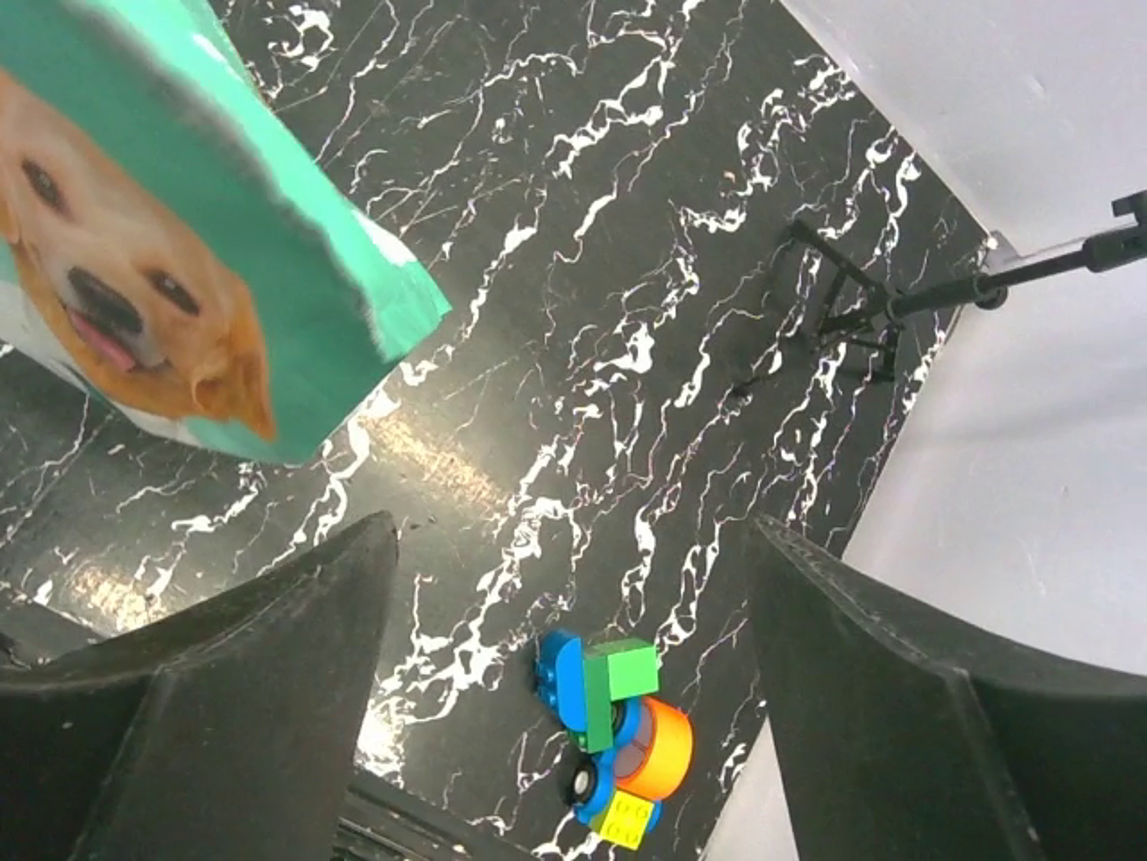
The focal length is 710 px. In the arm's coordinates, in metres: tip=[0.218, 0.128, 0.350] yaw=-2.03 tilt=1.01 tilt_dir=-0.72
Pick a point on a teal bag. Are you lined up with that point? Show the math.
Teal bag: at (192, 277)
Going straight down, the gripper lands at: (373, 512)
Gap right in the picture ≈ -0.077 m
Gap up in the picture ≈ 0.057 m
Picture right, in the arm's axes = (cos(yaw), sin(yaw)) = (cos(-2.03), sin(-2.03)) = (-0.443, -0.896)
Picture up, in the arm's axes = (-sin(yaw), cos(yaw)) = (0.896, -0.443)
Move = gap right * picture right + gap up * picture up = -0.077 * (-0.443, -0.896) + 0.057 * (0.896, -0.443) = (0.085, 0.044) m
Target = tip + move = (0.218, 0.128) + (0.085, 0.044) = (0.303, 0.172) m
Length of the move = sqrt(0.085^2 + 0.044^2) = 0.096 m
Lined up (within 0.02 m)? 0.096 >= 0.02, so no
